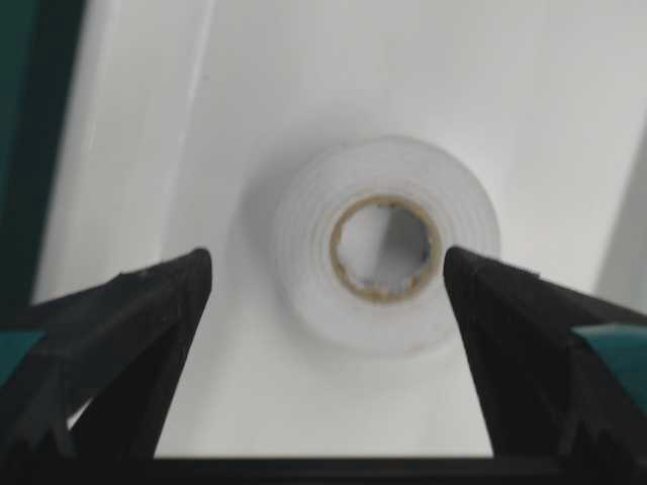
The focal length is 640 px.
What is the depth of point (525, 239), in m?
0.23
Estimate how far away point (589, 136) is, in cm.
22.6
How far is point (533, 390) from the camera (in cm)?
13.0
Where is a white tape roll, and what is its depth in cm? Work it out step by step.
Pixel: (371, 214)
Edge pixels: (330, 340), (431, 147)
Span in the image = √((431 - 330)² + (340 - 147)²) = 218 px
Physical span ≈ 7.2 cm
Distance from the camera = focal length × physical span / span in the image = 640 × 7.2 / 218 = 21.1 cm
